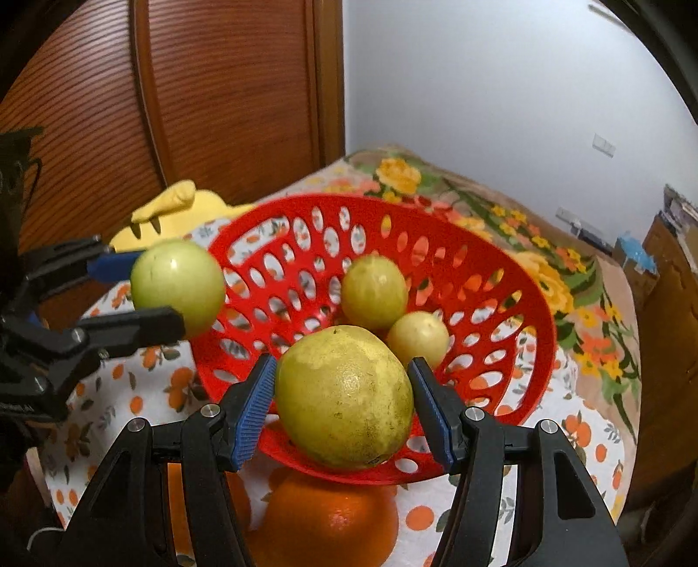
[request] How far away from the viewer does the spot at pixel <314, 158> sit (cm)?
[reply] roughly 116.8 centimeters
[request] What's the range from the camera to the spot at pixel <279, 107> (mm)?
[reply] roughly 870 millimeters
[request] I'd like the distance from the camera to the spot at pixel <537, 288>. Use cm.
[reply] roughly 15.0 centimeters
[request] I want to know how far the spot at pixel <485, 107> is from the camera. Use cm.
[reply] roughly 129.5 centimeters
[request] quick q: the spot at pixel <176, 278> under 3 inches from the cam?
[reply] no
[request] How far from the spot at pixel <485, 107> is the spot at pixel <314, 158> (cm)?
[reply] roughly 123.6 centimeters
